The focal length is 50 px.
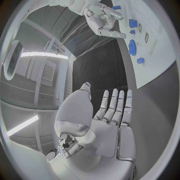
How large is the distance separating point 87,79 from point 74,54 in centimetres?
85.3

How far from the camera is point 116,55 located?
0.71 m

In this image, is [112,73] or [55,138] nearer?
[112,73]

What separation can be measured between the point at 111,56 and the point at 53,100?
2.62 m

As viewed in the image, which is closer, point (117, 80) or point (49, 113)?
point (117, 80)

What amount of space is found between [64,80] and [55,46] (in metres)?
1.71

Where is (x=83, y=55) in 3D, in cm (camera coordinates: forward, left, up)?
(129.6, 19.6, 80.1)

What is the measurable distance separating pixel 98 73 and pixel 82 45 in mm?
799

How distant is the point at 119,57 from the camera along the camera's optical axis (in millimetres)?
680

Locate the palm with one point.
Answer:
(108,131)

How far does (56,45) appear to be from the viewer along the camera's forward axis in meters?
1.89

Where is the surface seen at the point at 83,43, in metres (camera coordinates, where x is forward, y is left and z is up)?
(1.076, 0.186, 0.966)

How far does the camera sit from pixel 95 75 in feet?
3.23

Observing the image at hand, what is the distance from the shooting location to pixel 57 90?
202.1 cm

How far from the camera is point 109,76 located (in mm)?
795

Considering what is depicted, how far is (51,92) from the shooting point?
78.67 inches

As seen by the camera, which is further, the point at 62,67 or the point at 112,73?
the point at 62,67

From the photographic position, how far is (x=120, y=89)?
663 mm
